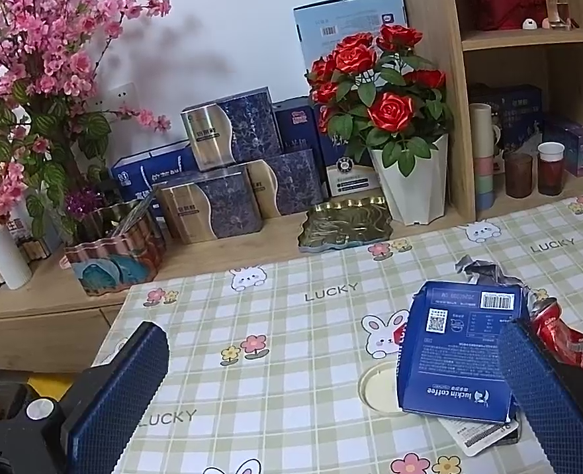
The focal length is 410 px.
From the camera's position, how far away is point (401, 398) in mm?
394

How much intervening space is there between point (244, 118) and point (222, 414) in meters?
0.653

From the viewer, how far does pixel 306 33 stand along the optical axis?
89.4 cm

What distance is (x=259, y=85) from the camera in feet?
3.420

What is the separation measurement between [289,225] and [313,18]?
51.2cm

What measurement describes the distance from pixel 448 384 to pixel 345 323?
0.819ft

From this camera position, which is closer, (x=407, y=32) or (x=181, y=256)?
(x=407, y=32)

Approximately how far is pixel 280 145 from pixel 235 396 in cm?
61.0

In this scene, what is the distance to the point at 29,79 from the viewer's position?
0.812 m

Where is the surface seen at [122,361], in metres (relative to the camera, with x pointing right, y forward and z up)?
(-0.042, 0.092, -0.031)

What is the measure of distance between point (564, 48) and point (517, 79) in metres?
0.173

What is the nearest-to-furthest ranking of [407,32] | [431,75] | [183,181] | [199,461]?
[199,461] < [407,32] < [431,75] < [183,181]

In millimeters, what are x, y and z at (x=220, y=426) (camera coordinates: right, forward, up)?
(-98, 494, -251)

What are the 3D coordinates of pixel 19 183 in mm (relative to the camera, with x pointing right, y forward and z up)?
(-569, 705, 98)

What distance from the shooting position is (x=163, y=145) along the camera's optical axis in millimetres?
1132

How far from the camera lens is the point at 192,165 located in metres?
1.043

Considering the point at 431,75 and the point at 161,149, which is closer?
the point at 431,75

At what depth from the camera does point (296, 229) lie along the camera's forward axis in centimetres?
98.4

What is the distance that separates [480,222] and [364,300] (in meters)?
0.304

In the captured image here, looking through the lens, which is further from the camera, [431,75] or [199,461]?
[431,75]

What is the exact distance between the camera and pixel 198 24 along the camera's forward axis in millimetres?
965

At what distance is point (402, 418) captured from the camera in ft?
1.449

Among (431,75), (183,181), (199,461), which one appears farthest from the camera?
(183,181)
